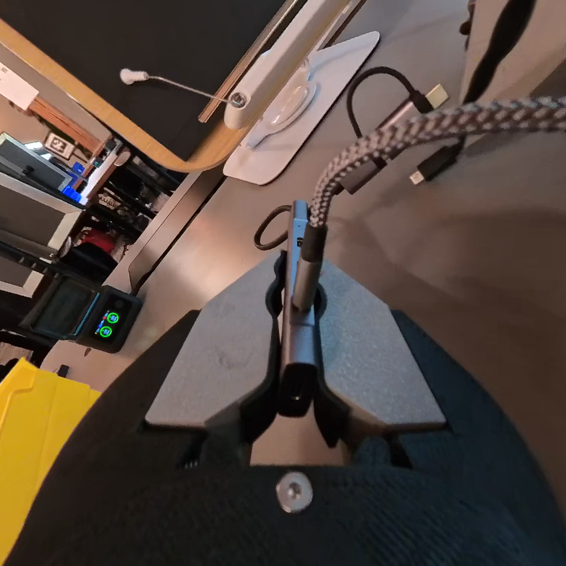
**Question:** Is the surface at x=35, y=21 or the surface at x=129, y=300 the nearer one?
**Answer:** The surface at x=35, y=21

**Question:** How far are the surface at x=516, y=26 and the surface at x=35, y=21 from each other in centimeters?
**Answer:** 32.4 centimetres

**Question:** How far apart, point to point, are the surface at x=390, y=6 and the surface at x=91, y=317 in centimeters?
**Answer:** 52.5 centimetres

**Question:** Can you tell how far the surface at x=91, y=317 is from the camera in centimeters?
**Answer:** 37.5 centimetres

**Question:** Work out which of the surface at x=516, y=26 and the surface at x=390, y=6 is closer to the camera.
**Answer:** The surface at x=516, y=26

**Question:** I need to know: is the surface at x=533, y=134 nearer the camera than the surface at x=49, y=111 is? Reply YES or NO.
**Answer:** YES

